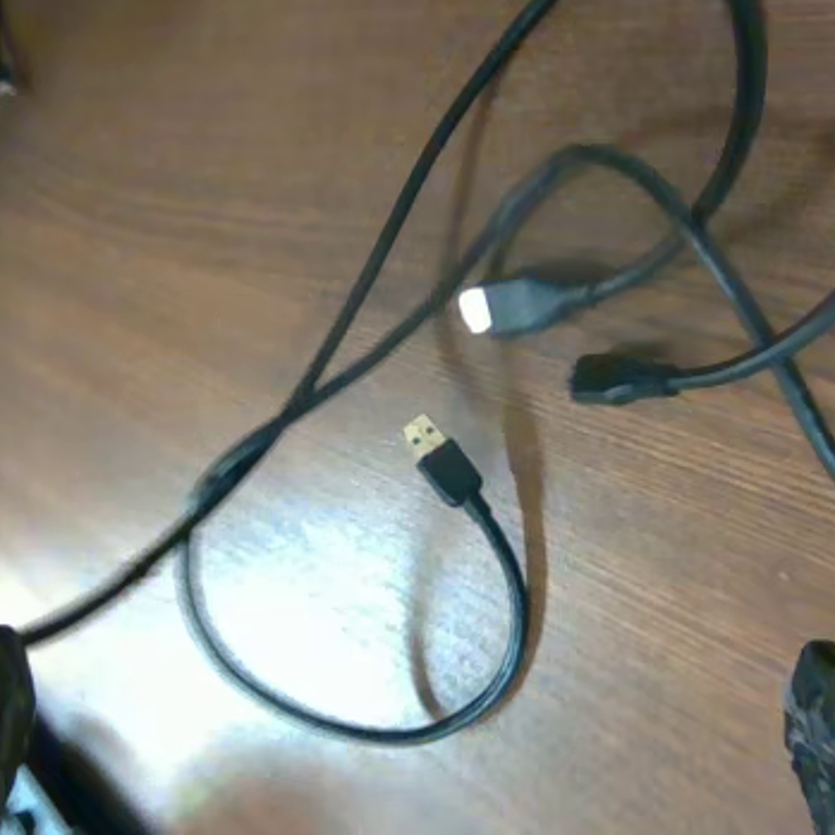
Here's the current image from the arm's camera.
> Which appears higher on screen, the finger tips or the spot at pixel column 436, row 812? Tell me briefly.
The finger tips are higher in the 2D image.
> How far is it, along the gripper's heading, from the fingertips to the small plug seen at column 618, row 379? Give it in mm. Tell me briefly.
153 mm along the approach axis.
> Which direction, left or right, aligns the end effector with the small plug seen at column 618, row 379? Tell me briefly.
Right.
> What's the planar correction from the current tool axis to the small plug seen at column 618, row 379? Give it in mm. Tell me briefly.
Shift 62 mm to the right and 24 mm down.
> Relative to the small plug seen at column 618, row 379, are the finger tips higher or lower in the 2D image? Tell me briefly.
The finger tips are lower in the 2D image.
